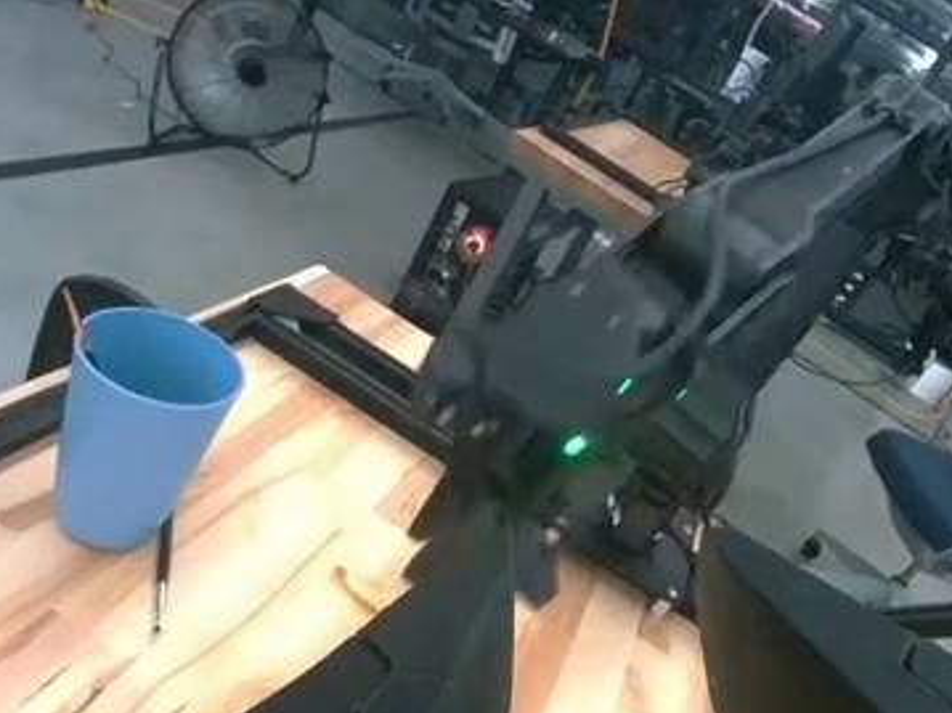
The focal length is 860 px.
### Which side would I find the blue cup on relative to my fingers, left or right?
left

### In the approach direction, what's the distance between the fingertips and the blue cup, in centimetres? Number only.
30

